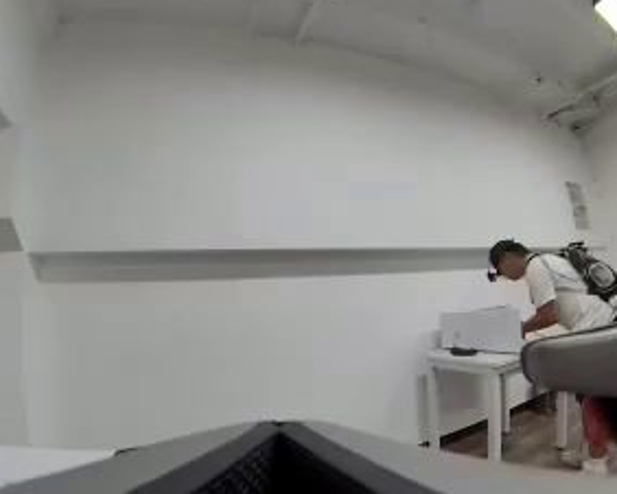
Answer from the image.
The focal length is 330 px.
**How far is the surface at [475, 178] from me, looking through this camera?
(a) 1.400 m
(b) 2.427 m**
(b)

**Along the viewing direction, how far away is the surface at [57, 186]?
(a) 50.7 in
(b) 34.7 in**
(a)

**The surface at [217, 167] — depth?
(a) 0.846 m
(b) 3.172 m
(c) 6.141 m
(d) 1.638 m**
(d)

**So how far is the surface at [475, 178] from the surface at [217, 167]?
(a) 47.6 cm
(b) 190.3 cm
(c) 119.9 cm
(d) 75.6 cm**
(b)

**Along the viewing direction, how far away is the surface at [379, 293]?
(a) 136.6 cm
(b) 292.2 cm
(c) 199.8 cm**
(c)

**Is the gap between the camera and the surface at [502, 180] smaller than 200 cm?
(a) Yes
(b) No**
(b)

